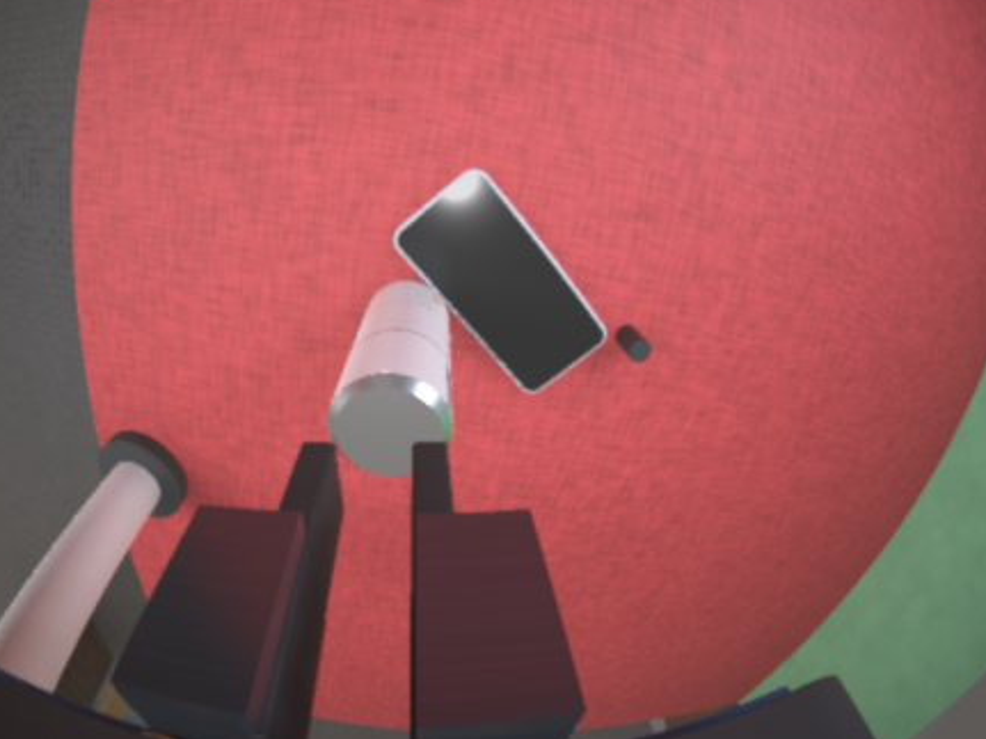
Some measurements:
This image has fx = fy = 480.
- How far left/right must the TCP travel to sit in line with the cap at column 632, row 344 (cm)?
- right by 14.8 centimeters
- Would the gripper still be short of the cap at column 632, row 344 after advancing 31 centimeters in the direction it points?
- no
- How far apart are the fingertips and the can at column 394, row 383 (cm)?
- ~8.7 centimeters
